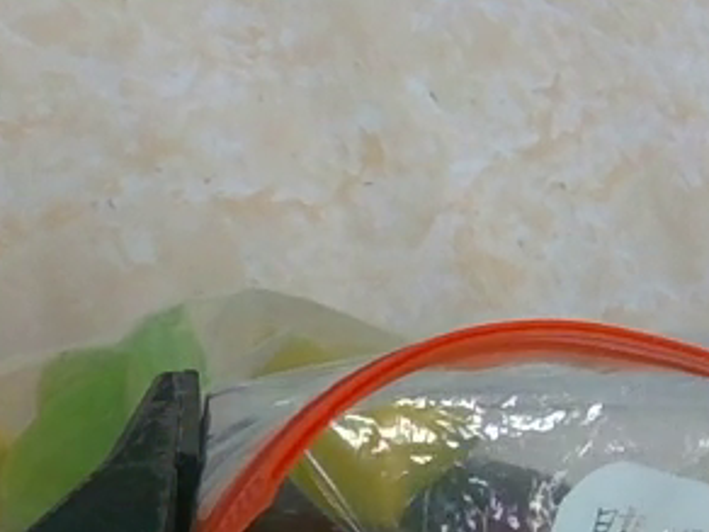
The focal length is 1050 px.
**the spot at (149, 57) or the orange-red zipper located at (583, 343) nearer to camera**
orange-red zipper located at (583, 343)

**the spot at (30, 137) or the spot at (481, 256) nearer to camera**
spot at (30, 137)

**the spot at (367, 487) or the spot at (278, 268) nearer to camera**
spot at (367, 487)

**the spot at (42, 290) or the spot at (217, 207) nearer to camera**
spot at (42, 290)

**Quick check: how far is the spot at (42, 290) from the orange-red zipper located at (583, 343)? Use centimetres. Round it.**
25

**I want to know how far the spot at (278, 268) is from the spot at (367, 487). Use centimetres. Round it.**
28

